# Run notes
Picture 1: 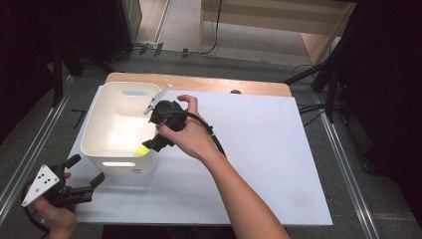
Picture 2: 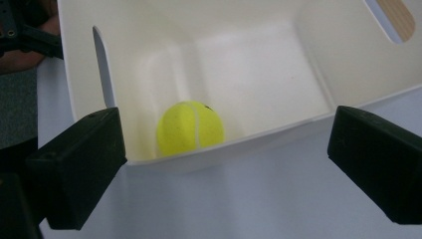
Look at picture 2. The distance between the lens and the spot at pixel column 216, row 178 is 9.4 inches.
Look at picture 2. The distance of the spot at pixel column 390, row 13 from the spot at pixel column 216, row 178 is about 13.6 inches.
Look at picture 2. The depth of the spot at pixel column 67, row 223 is 2.4 inches.
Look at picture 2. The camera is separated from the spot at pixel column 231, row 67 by 11.2 inches.
